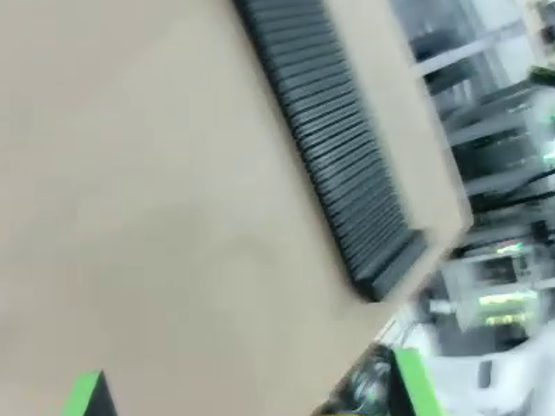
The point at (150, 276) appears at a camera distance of 18.6 in.
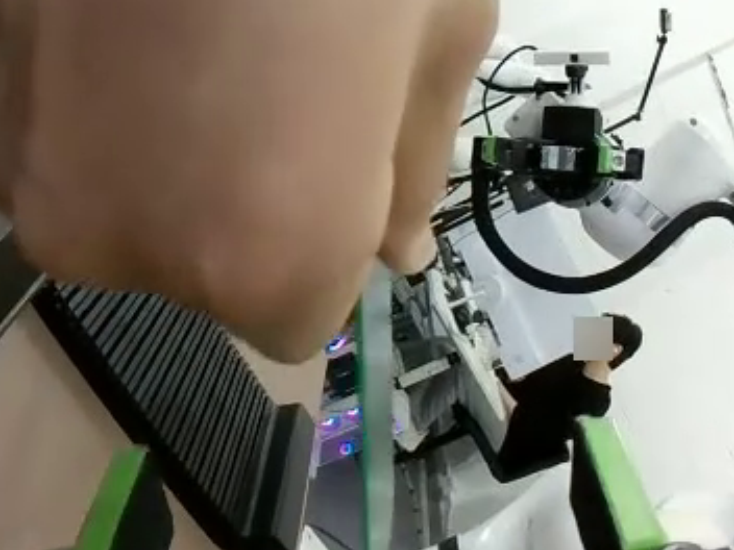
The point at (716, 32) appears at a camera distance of 155.9 in.
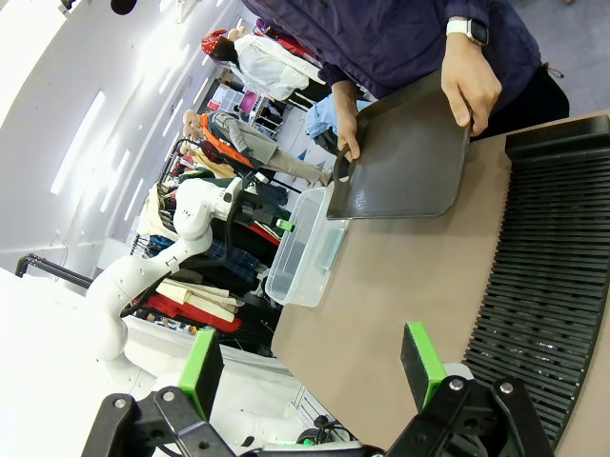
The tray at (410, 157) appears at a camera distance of 23.3 in.
